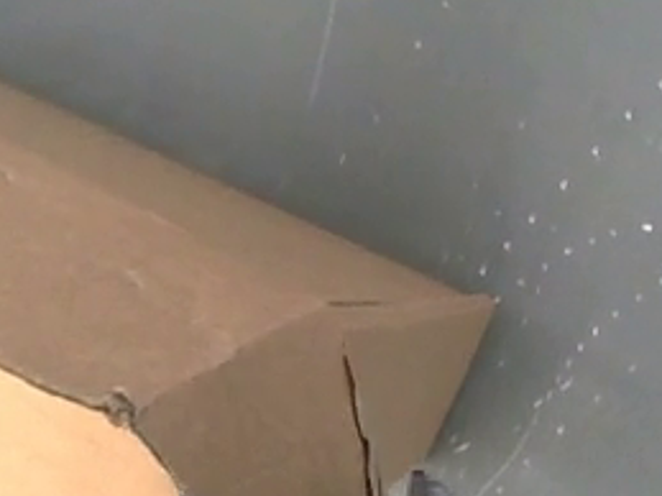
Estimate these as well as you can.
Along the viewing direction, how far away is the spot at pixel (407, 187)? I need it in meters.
0.355 m
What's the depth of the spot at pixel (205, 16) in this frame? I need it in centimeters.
38.5 cm
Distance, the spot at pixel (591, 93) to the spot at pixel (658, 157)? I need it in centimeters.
3.1 cm
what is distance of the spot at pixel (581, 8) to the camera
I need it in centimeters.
34.7 cm
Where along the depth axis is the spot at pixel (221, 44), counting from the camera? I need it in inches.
15.0 in
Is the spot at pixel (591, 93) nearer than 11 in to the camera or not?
no
